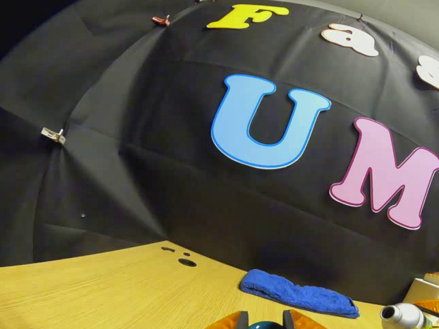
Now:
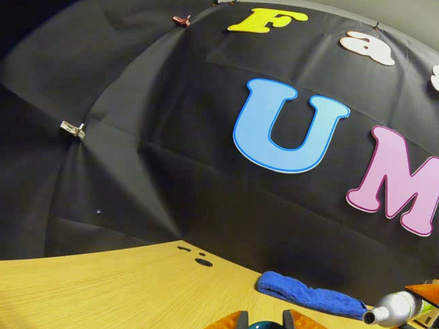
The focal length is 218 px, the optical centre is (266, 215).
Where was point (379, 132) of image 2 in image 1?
[362, 123]
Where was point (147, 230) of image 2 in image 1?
[131, 232]
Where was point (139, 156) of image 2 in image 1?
[120, 158]
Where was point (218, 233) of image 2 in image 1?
[201, 233]
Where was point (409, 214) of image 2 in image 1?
[396, 207]
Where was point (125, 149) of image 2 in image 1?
[107, 152]
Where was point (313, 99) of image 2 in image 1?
[293, 92]
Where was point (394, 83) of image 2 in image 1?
[378, 74]
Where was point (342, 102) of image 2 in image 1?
[323, 95]
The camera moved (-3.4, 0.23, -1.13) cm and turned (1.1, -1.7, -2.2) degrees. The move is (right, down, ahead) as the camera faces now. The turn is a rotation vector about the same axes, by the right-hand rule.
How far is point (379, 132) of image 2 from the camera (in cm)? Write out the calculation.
Same point in image 1: (362, 123)
Lens distortion: too large to triangulate
Depth ~ 60.2 cm
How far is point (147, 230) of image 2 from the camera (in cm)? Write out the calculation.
Same point in image 1: (131, 232)
Lens distortion: too large to triangulate
Depth ~ 66.0 cm
